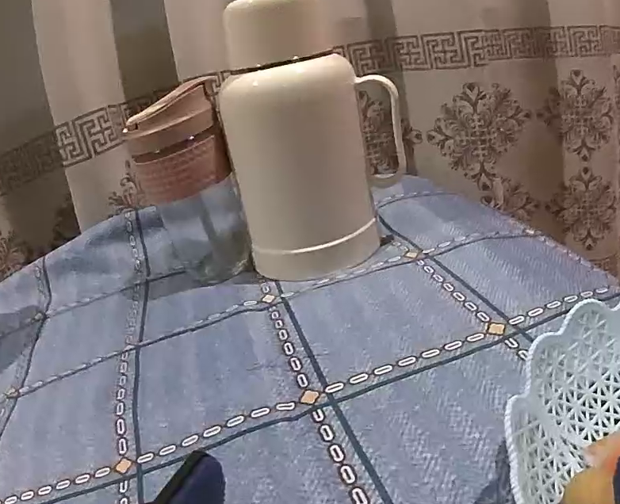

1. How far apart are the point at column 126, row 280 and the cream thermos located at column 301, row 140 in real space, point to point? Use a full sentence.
The Euclidean distance from the point at column 126, row 280 to the cream thermos located at column 301, row 140 measures 0.253 m.
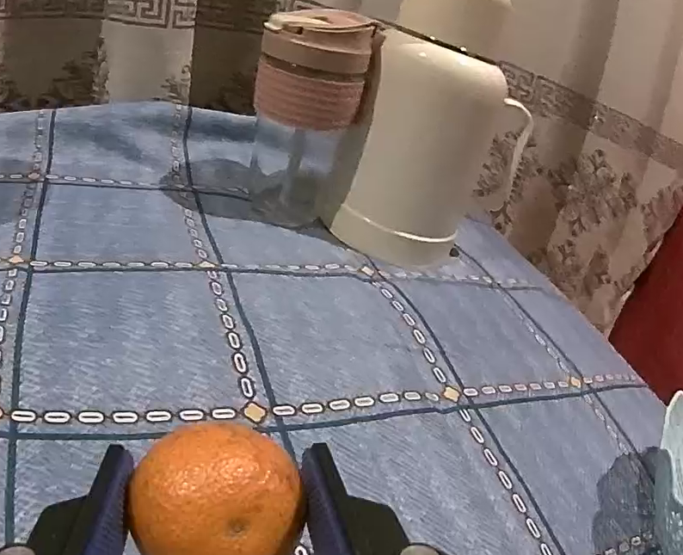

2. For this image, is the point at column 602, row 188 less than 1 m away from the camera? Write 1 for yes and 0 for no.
1
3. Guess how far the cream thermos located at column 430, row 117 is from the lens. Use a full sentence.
The cream thermos located at column 430, row 117 is at a depth of 0.390 m.
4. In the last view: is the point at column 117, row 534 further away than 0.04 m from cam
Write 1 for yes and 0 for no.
1
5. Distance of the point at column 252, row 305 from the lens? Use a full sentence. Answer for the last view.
The camera sees the point at column 252, row 305 at a depth of 0.321 m.
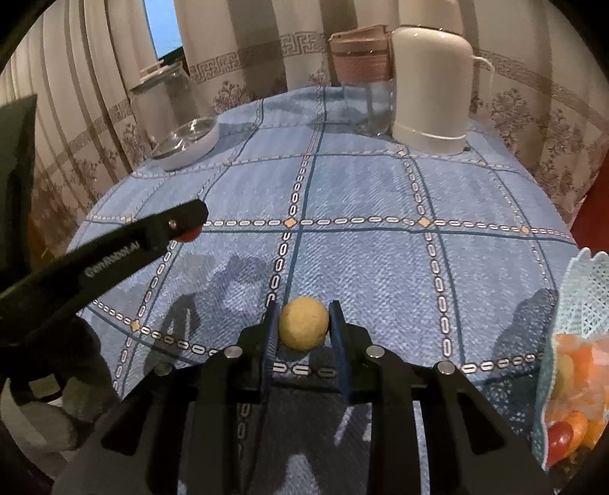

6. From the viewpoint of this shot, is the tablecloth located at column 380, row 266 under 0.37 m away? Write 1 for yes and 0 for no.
1
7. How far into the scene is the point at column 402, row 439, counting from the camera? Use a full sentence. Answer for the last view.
The distance from the camera to the point at column 402, row 439 is 0.039 m.
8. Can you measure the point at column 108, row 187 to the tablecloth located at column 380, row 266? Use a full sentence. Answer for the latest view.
In the real scene, the point at column 108, row 187 and the tablecloth located at column 380, row 266 are separated by 0.937 m, point to point.
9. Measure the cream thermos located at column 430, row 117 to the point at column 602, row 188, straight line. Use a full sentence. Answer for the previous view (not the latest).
The real-world distance between the cream thermos located at column 430, row 117 and the point at column 602, row 188 is approximately 0.545 m.
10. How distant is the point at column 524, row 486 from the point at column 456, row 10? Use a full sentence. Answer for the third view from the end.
The straight-line distance between the point at column 456, row 10 and the point at column 524, row 486 is 0.587 m.
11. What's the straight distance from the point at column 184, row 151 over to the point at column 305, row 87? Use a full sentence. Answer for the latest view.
distance from the point at column 184, row 151 to the point at column 305, row 87 is roughly 0.261 m
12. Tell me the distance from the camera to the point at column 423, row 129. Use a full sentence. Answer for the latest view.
The depth of the point at column 423, row 129 is 0.259 m.
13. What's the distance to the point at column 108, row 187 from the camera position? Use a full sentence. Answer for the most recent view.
The z-distance from the camera to the point at column 108, row 187 is 0.628 m.
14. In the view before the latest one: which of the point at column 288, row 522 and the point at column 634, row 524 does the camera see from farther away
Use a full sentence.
As for the point at column 288, row 522 and the point at column 634, row 524, the farther away is the point at column 634, row 524.
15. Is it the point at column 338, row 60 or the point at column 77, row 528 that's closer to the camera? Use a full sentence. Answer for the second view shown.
The nearer to the camera, of the point at column 338, row 60 and the point at column 77, row 528, is the point at column 77, row 528.
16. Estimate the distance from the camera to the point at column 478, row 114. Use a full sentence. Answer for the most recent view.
The point at column 478, row 114 is at a depth of 0.369 m.
